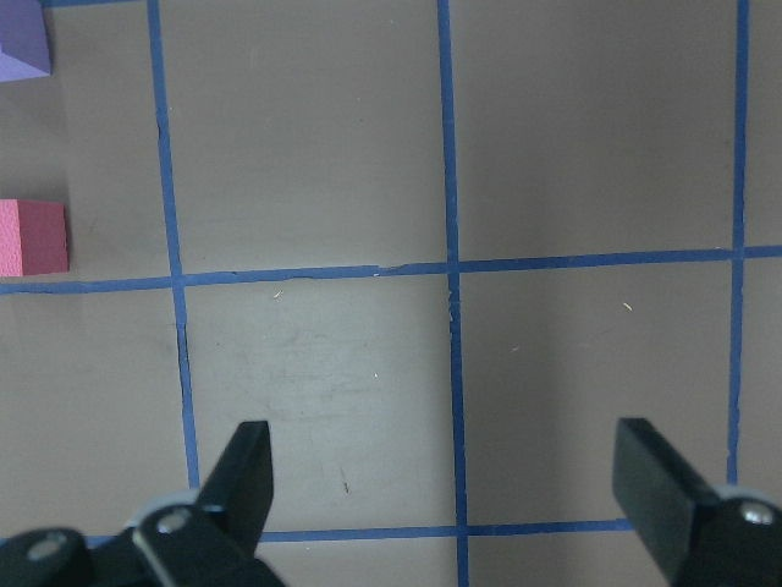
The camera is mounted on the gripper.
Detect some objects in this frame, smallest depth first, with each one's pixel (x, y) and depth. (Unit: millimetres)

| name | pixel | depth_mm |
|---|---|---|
| purple block | [23, 42] | 448 |
| pink block | [32, 232] | 457 |

